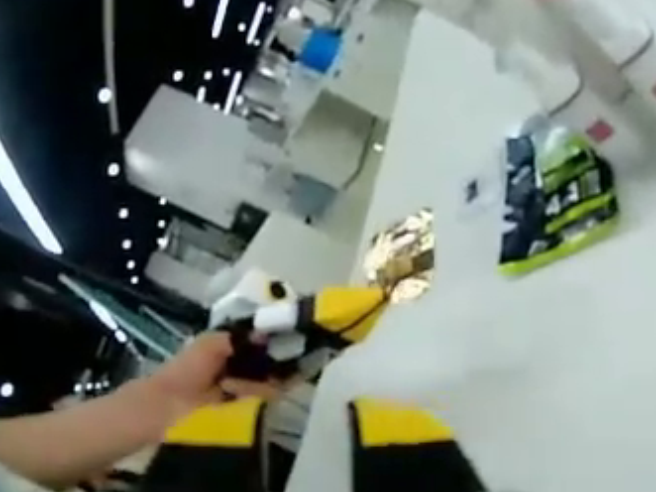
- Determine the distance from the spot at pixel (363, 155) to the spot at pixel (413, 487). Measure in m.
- 3.829 m
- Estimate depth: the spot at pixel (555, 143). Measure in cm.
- 29.1 cm
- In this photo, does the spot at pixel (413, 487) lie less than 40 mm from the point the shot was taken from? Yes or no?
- no
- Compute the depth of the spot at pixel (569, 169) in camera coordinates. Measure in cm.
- 26.8 cm
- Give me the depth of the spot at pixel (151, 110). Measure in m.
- 4.307 m
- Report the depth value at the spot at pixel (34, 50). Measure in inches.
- 90.8 in
